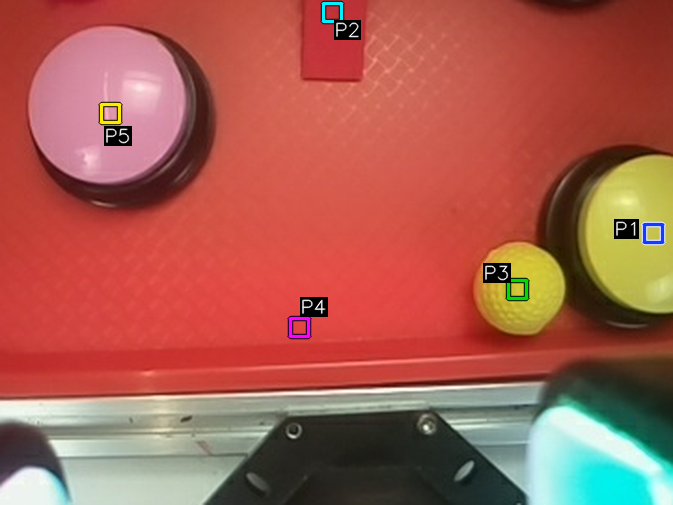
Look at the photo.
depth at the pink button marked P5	0.26 m
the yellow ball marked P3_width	0.04 m
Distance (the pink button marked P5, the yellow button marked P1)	0.24 m
